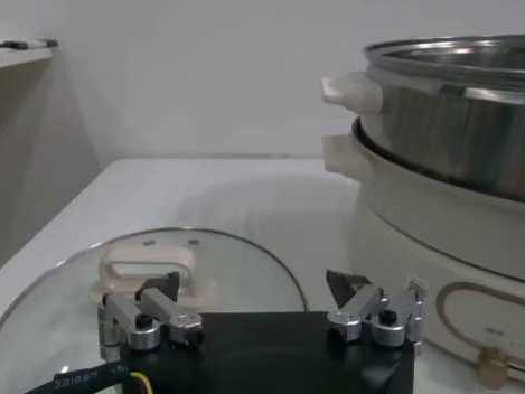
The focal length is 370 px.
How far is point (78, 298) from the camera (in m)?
0.370
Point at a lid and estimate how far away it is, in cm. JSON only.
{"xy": [237, 279], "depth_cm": 38.5}
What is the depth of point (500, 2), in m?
0.550
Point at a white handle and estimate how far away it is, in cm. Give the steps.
Pixel: (349, 91)
Endpoints: (322, 93), (382, 93)
Size in the image = 382 - 322 = 60 px
Actual size ≈ 4.6 cm
Depth = focal length · actual size / size in the image = 370 · 4.6 / 60 = 28.4 cm
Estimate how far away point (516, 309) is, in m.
0.241
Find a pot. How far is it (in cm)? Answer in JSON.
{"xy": [471, 104], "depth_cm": 21.4}
